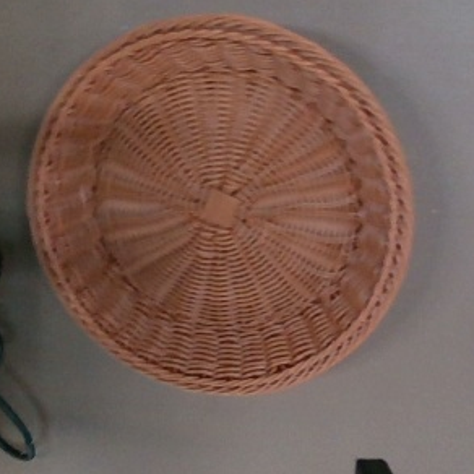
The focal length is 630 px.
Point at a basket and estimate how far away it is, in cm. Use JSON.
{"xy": [221, 215], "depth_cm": 51.2}
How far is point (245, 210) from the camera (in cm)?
50.7
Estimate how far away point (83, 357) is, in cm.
59.2
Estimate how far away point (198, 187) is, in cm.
50.8
